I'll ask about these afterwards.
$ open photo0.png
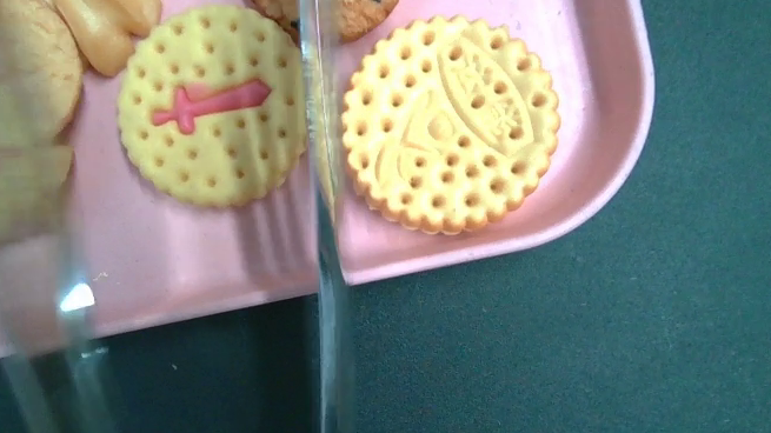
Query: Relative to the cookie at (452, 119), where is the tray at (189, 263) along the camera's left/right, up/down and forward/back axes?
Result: Left: 62 mm, then down: 31 mm, then forward: 17 mm.
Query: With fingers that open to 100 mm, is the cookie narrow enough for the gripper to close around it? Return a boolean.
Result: True
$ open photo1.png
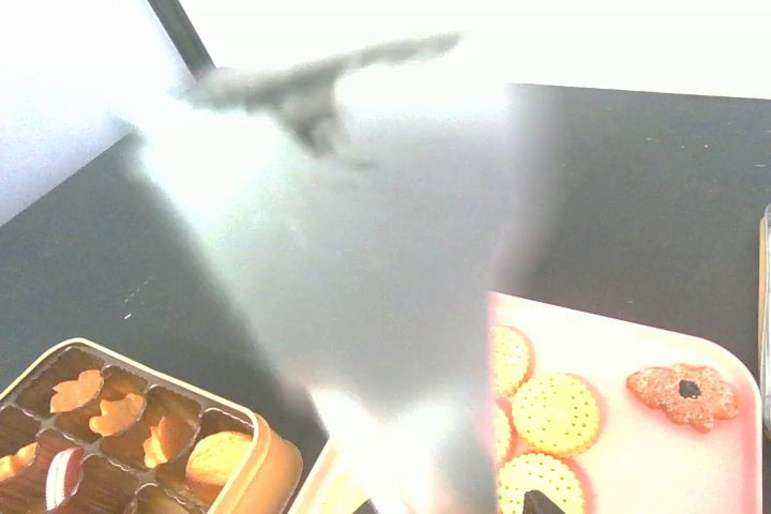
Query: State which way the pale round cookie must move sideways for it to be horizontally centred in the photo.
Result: Left.
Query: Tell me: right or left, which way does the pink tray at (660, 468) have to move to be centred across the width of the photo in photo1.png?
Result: Left.
